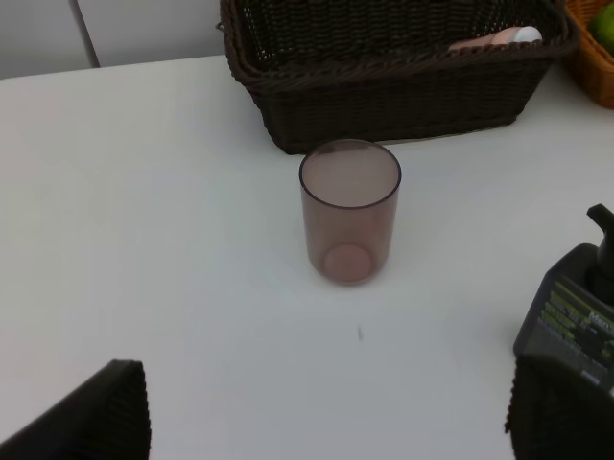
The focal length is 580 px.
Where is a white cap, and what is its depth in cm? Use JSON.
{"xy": [528, 34], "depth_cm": 51.4}
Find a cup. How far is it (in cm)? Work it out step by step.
Location: (350, 177)
Edge pixels: (333, 280), (355, 140)
Span in pixels = √((355 − 333)² + (280 − 140)²) = 142 px
Actual span ≈ 10.9 cm
Depth = focal length × actual span ÷ span in pixels = 580 × 10.9 ÷ 142 = 44.5 cm
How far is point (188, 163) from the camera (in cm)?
55.4
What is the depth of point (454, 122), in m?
0.550
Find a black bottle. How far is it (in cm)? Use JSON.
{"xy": [568, 326], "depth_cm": 34.8}
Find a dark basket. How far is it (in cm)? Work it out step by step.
Location: (331, 69)
Edge pixels: (234, 77), (541, 77)
Span in pixels = 541 − 234 = 307 px
Actual span ≈ 26.7 cm
Depth = focal length × actual span ÷ span in pixels = 580 × 26.7 ÷ 307 = 50.4 cm
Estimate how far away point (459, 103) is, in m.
0.528
